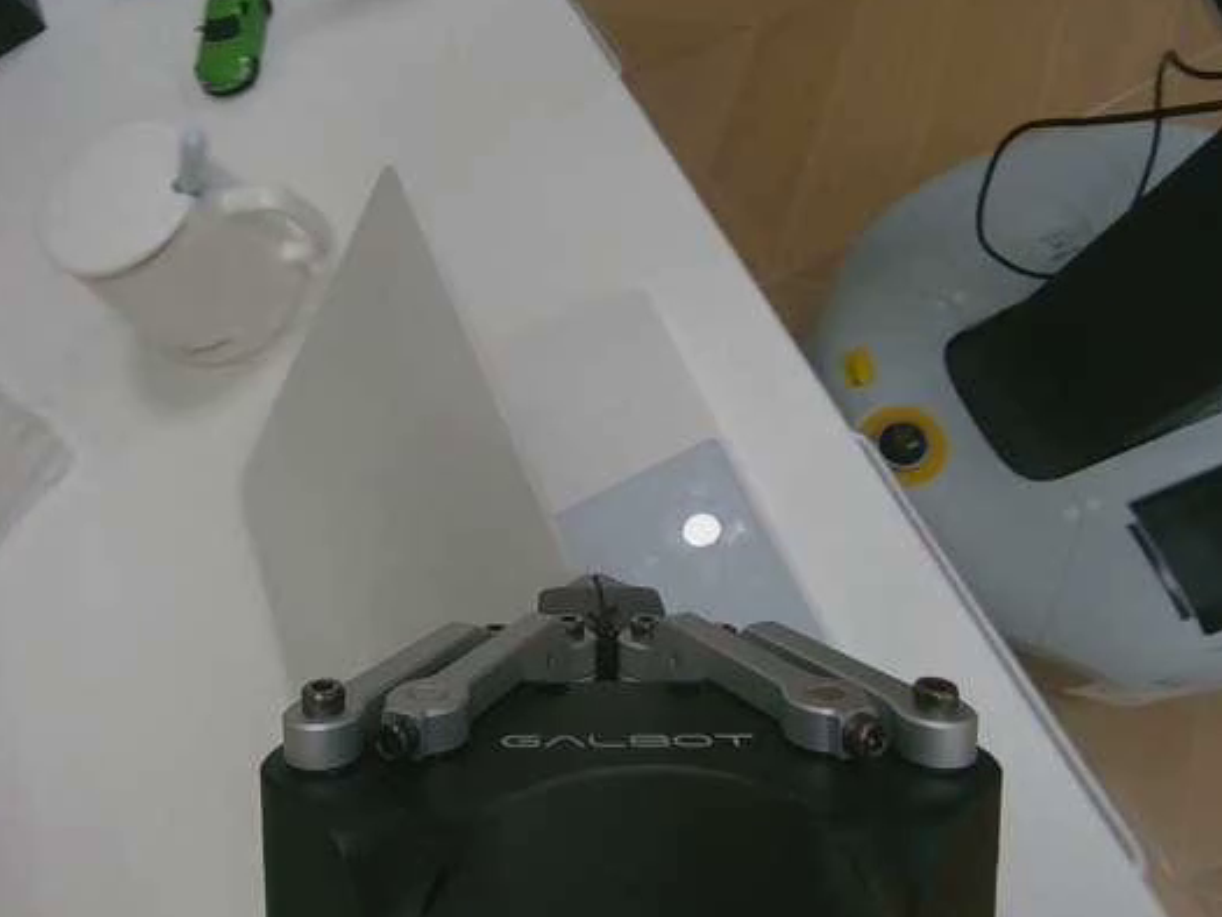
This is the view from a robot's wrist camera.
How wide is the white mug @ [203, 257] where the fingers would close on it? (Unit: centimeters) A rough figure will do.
about 8 cm
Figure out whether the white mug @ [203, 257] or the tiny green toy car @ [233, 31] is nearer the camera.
the white mug
